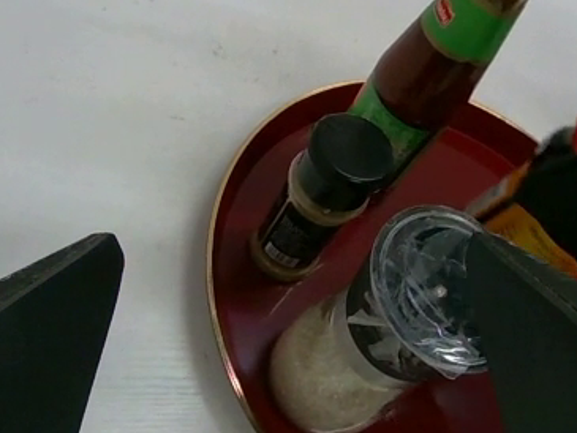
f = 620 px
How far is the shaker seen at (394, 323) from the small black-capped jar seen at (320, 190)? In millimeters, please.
85 mm

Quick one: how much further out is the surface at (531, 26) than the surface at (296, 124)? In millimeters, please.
Estimated 166 mm.

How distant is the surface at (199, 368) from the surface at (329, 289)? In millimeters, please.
I get 86 mm.

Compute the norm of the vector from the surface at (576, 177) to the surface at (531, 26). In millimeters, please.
The distance is about 394 mm.

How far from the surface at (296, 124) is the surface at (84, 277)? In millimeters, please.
Straight line: 280 mm.

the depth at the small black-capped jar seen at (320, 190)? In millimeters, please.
Approximately 272 mm.

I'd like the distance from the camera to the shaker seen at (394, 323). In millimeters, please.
Its depth is about 204 mm.

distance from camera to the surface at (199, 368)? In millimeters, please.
Approximately 313 mm.

